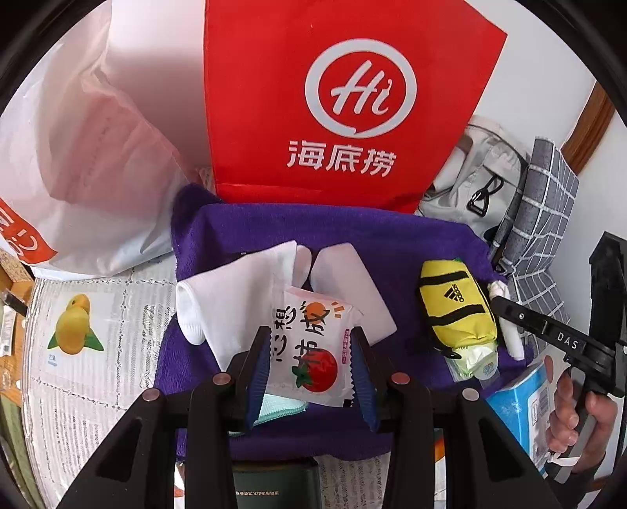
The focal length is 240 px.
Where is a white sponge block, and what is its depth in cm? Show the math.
Pixel: (349, 282)
Edge pixels: (322, 249), (376, 342)
Span in the image = sqrt((376 - 322)**2 + (342 - 249)**2) = 108 px
Actual span ~ 8.0 cm
Distance from the camera = focal length * actual span / span in the image = 240 * 8.0 / 108 = 17.8 cm
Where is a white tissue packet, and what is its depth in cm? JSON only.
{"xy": [314, 352], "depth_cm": 11.7}
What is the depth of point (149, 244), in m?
0.180
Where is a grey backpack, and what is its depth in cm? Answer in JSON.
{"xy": [478, 176], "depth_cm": 23.2}
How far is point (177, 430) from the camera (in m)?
0.063
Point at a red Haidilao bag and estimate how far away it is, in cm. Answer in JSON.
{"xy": [333, 98], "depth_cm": 14.0}
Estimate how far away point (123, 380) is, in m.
0.146
